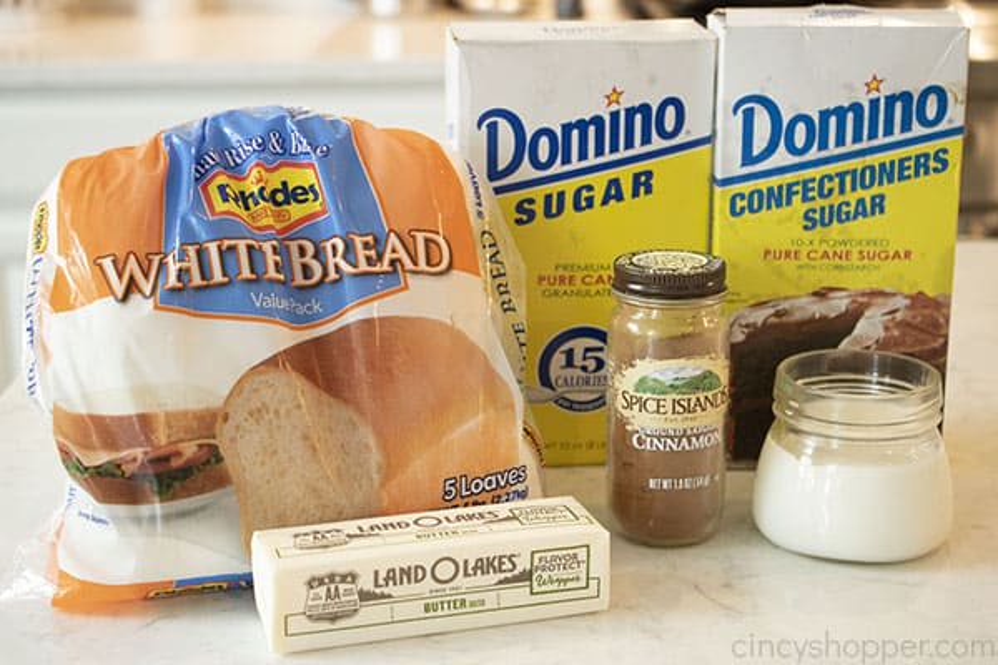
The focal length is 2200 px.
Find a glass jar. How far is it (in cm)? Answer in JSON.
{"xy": [667, 394], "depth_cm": 84.2}
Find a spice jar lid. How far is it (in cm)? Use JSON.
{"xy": [669, 275], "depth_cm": 84.0}
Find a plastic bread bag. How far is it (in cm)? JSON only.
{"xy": [268, 346], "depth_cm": 82.6}
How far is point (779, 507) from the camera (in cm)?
85.5
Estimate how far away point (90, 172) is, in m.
0.841
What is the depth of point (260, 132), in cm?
86.4
